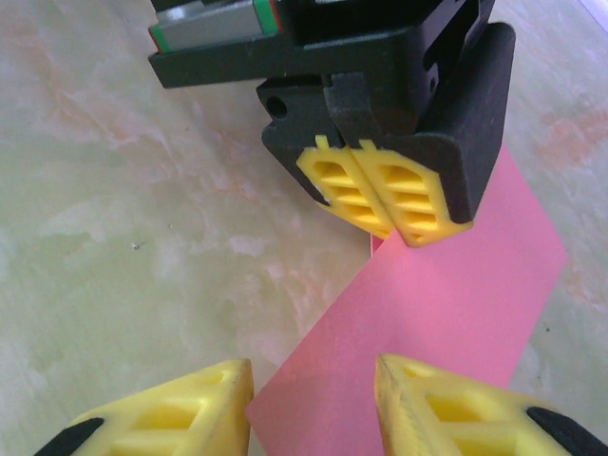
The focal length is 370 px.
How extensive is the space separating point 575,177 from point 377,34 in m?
0.27

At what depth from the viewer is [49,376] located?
10.2 cm

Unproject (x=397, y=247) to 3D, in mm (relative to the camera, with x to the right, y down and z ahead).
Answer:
(32, 7, 130)

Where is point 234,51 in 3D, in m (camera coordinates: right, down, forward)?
(-0.015, -0.037, 0.078)

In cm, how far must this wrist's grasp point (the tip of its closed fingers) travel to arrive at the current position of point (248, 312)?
4.5

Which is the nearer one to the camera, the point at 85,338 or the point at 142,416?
the point at 142,416

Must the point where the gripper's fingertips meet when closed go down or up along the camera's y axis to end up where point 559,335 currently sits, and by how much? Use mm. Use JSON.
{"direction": "down", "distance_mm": 20}

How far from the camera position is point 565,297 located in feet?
0.68

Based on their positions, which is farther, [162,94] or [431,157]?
[162,94]

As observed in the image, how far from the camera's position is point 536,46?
33.0 centimetres

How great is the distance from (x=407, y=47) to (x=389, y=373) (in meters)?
0.06

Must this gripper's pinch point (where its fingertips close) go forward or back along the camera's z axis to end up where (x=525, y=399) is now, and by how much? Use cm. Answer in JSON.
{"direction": "back", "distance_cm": 2.6}

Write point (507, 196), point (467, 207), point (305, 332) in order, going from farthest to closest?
point (507, 196)
point (305, 332)
point (467, 207)

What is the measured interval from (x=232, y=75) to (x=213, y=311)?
78 millimetres

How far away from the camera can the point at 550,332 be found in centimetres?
19.0

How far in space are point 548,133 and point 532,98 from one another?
34 millimetres

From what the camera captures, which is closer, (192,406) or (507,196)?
(192,406)

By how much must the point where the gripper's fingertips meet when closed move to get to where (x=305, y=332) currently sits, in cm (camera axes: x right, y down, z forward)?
(-0.2, 0.2, 4.4)

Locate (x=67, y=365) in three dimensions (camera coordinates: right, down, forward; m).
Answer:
(-0.068, 0.039, 0.105)

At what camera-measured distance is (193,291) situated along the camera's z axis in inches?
5.01

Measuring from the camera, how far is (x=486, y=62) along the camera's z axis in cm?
8.6

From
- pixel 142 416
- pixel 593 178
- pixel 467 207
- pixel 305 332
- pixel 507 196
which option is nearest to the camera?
pixel 142 416

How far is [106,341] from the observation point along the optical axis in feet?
0.36

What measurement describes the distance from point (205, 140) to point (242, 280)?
0.06m

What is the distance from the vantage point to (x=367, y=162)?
9.0 centimetres

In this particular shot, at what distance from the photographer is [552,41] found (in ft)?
1.15

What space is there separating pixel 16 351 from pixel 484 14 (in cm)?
15.2
